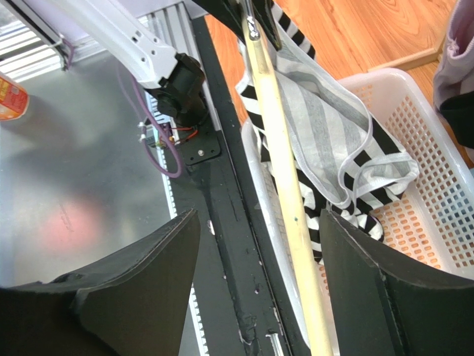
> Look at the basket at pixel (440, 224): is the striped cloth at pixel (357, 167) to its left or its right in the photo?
left
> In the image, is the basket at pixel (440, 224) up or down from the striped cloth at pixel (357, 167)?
down
